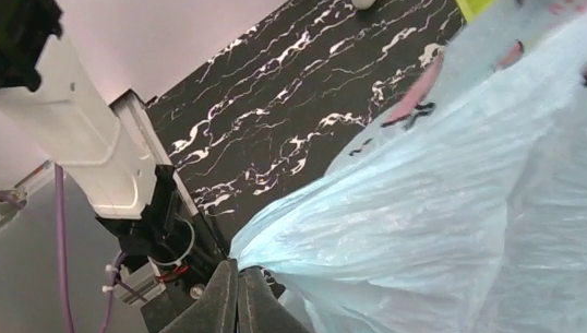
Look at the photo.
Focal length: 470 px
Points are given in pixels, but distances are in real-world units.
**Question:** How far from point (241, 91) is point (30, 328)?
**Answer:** approx. 446 mm

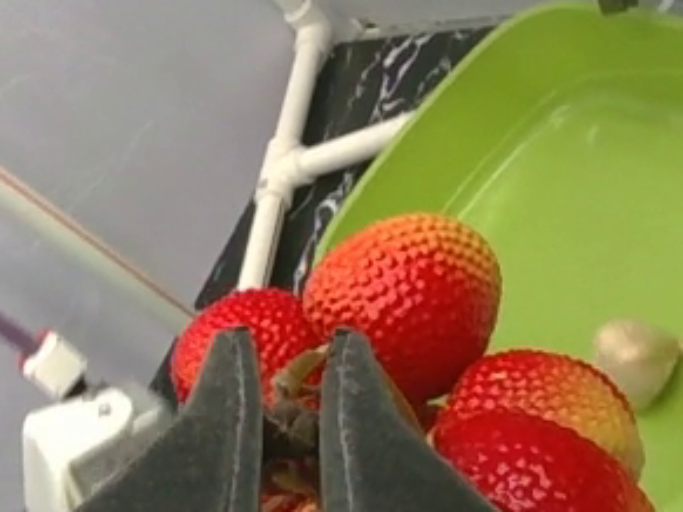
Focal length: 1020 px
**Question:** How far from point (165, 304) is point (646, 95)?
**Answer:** approx. 372 mm

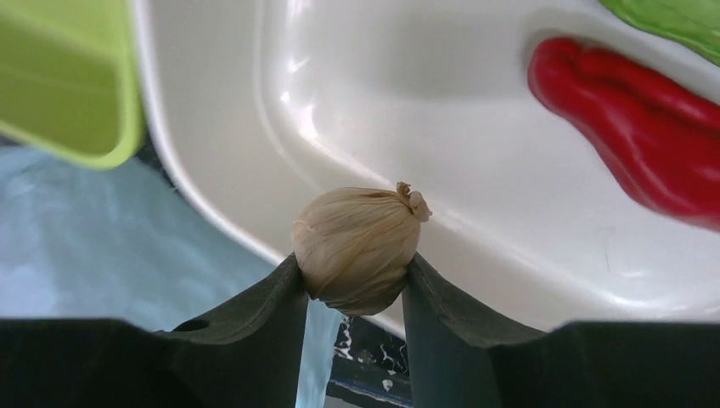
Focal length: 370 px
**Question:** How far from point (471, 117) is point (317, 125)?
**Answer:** approx. 96 mm

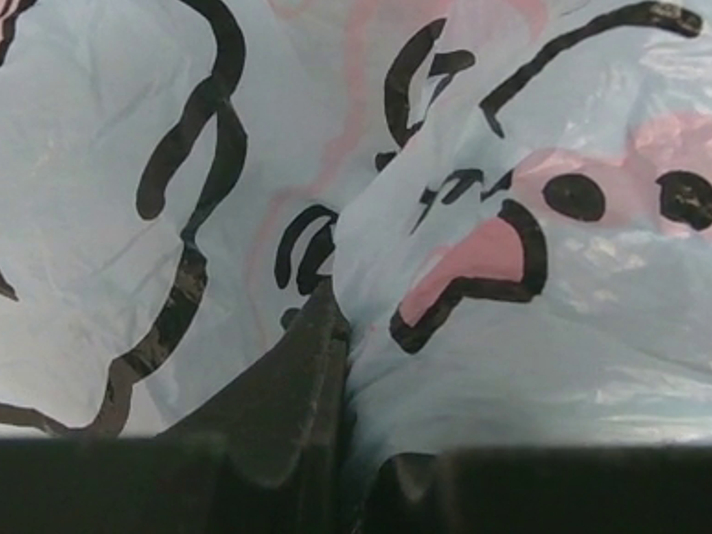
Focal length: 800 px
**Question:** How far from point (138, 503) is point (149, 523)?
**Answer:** approx. 1 mm

